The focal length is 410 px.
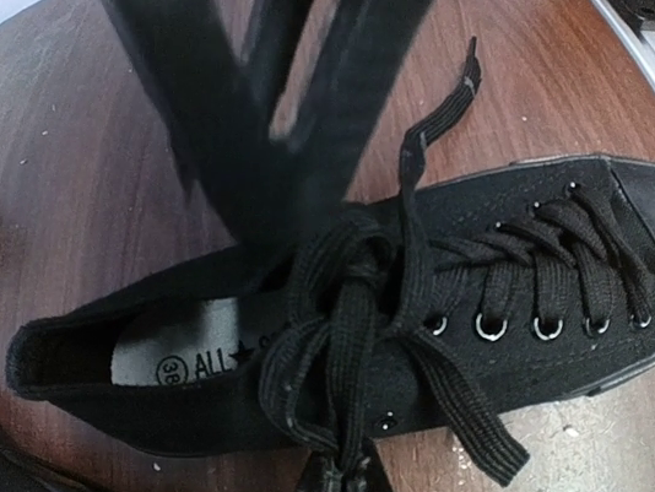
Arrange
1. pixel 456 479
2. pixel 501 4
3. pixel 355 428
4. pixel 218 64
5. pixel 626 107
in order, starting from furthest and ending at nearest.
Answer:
pixel 501 4 > pixel 626 107 > pixel 456 479 > pixel 355 428 > pixel 218 64

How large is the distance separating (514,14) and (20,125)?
0.357 metres

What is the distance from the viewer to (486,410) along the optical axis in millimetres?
84

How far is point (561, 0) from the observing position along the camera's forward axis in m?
0.210

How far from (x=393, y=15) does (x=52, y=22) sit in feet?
1.418

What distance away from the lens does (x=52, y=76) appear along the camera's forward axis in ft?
0.863

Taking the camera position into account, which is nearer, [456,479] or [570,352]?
[570,352]

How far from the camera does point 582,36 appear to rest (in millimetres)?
195

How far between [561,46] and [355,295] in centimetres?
20.8

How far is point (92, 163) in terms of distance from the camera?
8.35 inches

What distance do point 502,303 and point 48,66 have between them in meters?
0.369

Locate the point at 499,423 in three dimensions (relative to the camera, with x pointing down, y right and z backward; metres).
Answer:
(0.041, 0.039, -0.083)

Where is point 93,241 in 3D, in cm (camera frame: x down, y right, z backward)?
(-0.2, -12.1, -19.0)

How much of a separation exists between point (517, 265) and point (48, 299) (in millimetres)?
214

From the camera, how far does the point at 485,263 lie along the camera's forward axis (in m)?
0.101

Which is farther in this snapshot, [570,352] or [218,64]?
[570,352]

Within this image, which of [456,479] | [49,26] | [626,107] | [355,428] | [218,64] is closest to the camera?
[218,64]

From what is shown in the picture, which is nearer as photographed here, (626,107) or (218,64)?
(218,64)

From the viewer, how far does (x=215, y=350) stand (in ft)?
0.452

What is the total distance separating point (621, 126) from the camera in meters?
0.168

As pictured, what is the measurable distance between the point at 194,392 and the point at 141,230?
0.388ft

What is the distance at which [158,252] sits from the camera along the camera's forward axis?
0.593ft

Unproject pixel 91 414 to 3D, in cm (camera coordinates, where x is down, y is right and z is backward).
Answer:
(4.7, -6.6, -9.6)
